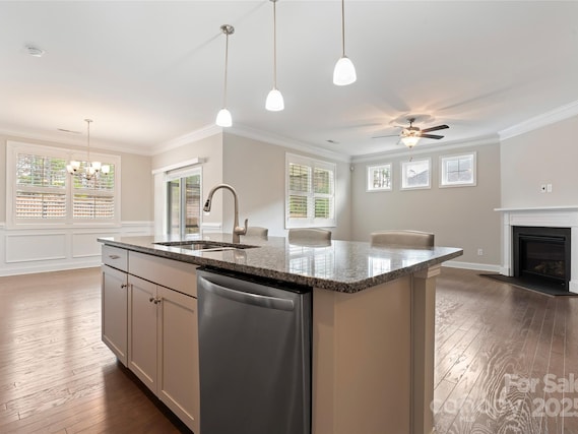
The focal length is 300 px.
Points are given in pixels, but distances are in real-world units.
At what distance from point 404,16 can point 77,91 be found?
3.87 m

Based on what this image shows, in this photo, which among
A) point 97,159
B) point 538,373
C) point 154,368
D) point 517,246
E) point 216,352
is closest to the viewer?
point 216,352

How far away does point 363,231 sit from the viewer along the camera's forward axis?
7803 millimetres

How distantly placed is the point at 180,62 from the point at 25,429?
3.14 metres

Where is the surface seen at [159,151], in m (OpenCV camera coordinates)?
(-2.99, -1.50, 6.81)

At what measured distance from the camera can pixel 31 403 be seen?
1736 mm

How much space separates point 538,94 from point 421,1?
2.87 m

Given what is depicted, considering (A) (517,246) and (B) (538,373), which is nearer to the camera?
(B) (538,373)

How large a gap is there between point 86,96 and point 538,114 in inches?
262

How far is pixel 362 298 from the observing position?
1.01m

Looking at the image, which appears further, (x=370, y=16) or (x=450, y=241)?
(x=450, y=241)

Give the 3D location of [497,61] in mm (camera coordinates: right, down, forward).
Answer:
(2166, -1619, 3125)

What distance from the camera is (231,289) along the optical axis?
1109mm

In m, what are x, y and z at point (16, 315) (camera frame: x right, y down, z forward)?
(-2.99, 1.08, 3.20)

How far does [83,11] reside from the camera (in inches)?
90.1

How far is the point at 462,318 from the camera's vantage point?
3.21 metres

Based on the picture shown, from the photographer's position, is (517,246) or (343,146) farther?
(343,146)

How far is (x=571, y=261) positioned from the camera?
4.38m

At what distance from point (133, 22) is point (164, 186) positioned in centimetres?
460

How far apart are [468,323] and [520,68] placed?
281 cm

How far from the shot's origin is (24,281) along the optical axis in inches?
192

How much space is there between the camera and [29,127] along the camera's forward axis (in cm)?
524

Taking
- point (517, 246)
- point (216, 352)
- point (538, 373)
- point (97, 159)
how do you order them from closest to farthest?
1. point (216, 352)
2. point (538, 373)
3. point (517, 246)
4. point (97, 159)
